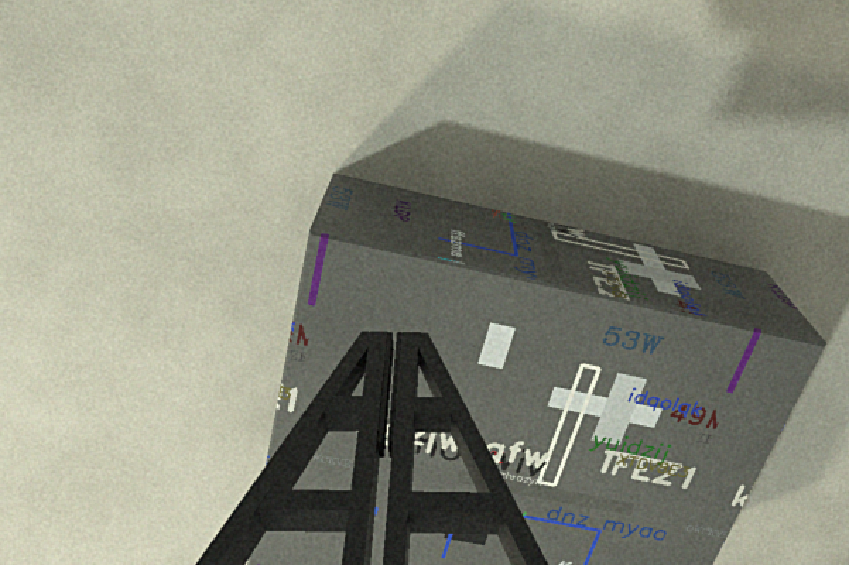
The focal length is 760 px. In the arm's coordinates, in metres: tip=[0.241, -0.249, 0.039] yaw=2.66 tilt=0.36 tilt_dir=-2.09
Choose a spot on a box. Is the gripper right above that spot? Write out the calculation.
Box: at (551, 375)
Spot straight below the gripper: (418, 146)
Error right in the picture ≈ 0.036 m
Error up in the picture ≈ -0.050 m
Picture right, in the arm's axes = (cos(yaw), sin(yaw)) = (cos(2.66), sin(2.66)) = (-0.886, 0.463)
Picture up, in the arm's axes = (-sin(yaw), cos(yaw)) = (-0.463, -0.886)
Move = error right × picture right + error up × picture up = 0.036 × (-0.886, 0.463) + (-0.050) × (-0.463, -0.886) = (-0.009, 0.061) m
New position = tip + move = (0.241, -0.249) + (-0.009, 0.061) = (0.232, -0.188) m
Distance to move = √((-0.009)² + 0.061²) = 0.062 m
Lined up (within 0.02 m)? 0.062 ≥ 0.02, so no
